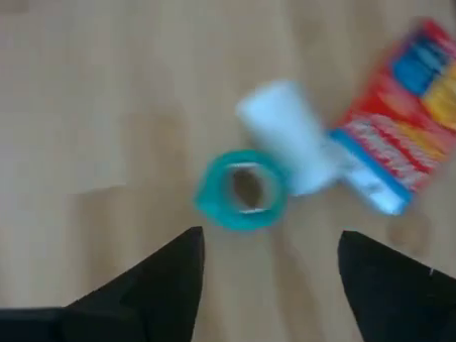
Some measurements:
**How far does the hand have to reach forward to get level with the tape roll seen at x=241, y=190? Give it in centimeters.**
About 10.7 centimeters.

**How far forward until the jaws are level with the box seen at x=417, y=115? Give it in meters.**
That'd be 0.125 meters.

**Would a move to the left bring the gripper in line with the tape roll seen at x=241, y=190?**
Yes.

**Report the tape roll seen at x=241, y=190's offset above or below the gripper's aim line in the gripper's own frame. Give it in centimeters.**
Go 2.2 centimeters down.

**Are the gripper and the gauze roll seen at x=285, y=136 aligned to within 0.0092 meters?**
No.

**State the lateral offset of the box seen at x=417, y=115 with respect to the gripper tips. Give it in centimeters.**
10.7 centimeters right or so.

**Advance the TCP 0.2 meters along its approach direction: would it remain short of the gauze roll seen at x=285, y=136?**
No.

